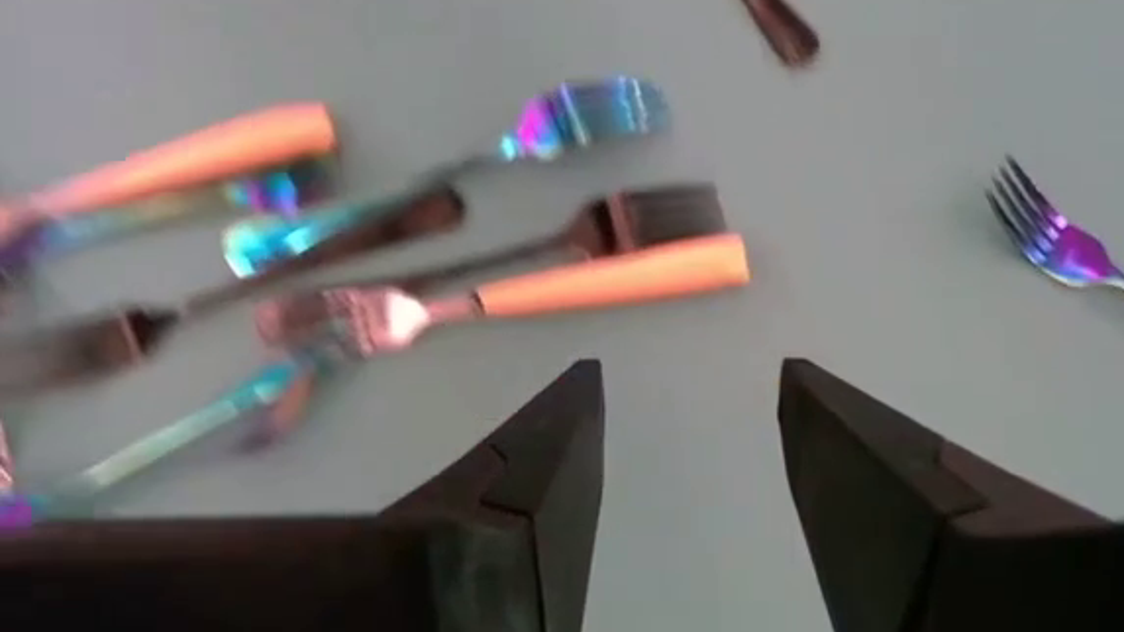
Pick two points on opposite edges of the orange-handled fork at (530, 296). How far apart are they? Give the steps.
Real size ≈ 17.9 cm
Edge pixels: (327, 326), (749, 265)
Size in pixels = √((749 - 327)² + (326 - 265)²) = 426 px
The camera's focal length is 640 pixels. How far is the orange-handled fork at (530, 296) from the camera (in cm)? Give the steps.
Distance = focal length × real size / size in pixels = 640 × 17.9 / 426 = 26.9 cm
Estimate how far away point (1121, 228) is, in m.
0.274
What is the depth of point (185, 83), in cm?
29.7
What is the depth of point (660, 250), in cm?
26.8
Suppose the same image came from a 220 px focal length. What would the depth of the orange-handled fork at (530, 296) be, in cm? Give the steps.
Distance = focal length × real size / size in pixels = 220 × 17.9 / 426 = 9.2 cm
